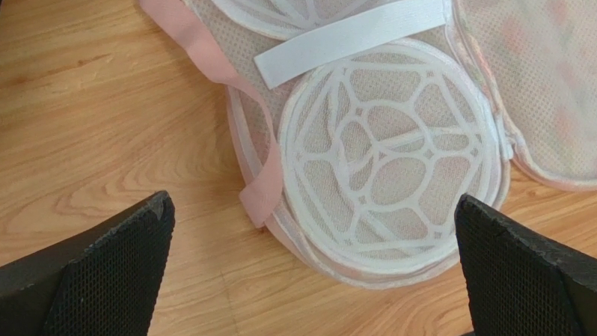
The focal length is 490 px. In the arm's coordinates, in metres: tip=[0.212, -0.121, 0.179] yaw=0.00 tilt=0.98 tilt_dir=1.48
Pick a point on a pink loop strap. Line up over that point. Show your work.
Pink loop strap: pixel (260, 197)
Where the gripper would land: (284, 197)
Gap right in the image ≈ -0.013 m
Gap up in the image ≈ 0.000 m
Image right, in the arm's axes = (cos(yaw), sin(yaw)) = (cos(0.00), sin(0.00)) = (1.000, 0.000)
Image up, in the arm's axes = (-sin(yaw), cos(yaw)) = (0.000, 1.000)
Move = gap right × image right + gap up × image up = -0.013 × (1.000, 0.000) + 0.000 × (0.000, 1.000) = (-0.013, 0.000) m
Target = tip + move = (0.212, -0.121) + (-0.013, 0.000) = (0.199, -0.121) m
Distance to move = √((-0.013)² + 0.000²) = 0.013 m
Lined up before the move (within 0.02 m)? 0.013 < 0.02, so yes
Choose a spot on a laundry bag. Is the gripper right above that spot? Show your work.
Laundry bag: pixel (433, 14)
Where the gripper would land: (284, 197)
Gap right in the image ≈ 0.099 m
Gap up in the image ≈ 0.121 m
Image right, in the arm's axes = (cos(yaw), sin(yaw)) = (cos(0.00), sin(0.00)) = (1.000, 0.000)
Image up, in the arm's axes = (-sin(yaw), cos(yaw)) = (0.000, 1.000)
Move = gap right × image right + gap up × image up = 0.099 × (1.000, 0.000) + 0.121 × (0.000, 1.000) = (0.099, 0.121) m
Target = tip + move = (0.212, -0.121) + (0.099, 0.121) = (0.311, 0.000) m
Distance to move = √(0.099² + 0.121²) = 0.156 m
Lined up (within 0.02 m)? 0.156 ≥ 0.02, so no
